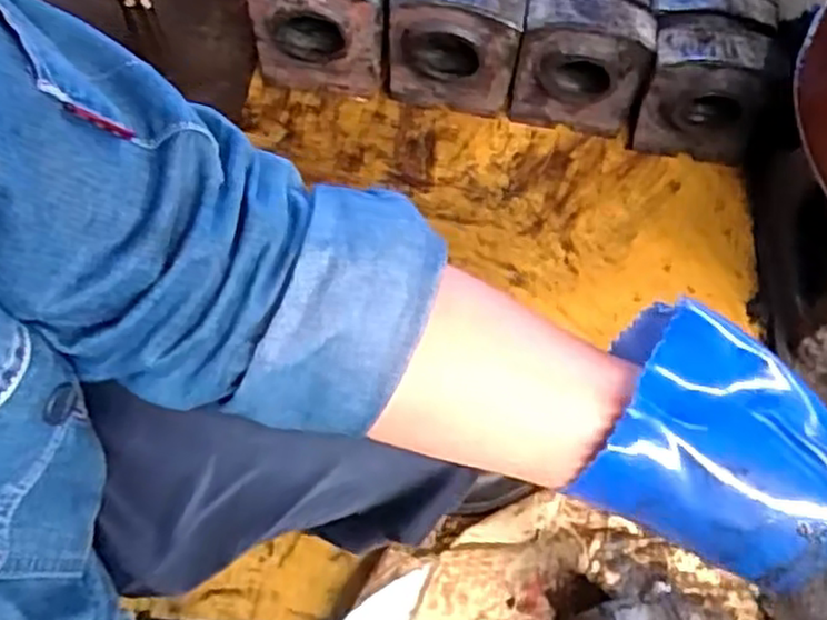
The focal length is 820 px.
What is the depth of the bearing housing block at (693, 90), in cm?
101.0
